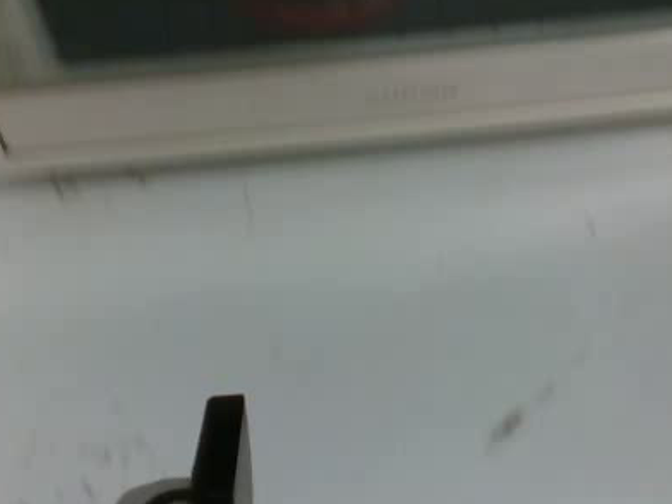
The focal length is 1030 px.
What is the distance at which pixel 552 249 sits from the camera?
0.535 metres

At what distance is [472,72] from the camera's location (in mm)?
503

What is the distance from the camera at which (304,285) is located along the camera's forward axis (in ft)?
1.721

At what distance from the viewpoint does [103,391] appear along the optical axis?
0.495 m

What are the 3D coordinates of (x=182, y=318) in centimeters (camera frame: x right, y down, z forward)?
(-7.7, 3.3, 51.6)

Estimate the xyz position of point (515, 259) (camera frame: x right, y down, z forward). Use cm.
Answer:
(9.1, 0.4, 53.1)

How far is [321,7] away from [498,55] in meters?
0.089

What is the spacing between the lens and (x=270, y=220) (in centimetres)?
54.6

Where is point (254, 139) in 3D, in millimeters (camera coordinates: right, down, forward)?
(-41, -57, 524)

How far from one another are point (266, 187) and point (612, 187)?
0.183 metres

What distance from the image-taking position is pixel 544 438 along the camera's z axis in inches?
18.98

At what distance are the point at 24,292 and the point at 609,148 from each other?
31.7cm

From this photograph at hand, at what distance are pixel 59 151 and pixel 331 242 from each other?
144 millimetres

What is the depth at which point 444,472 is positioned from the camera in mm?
473

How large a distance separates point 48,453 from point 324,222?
0.181 m

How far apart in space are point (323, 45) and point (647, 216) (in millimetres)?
194

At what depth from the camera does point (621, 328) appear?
1.678 ft

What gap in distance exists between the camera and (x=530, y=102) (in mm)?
526
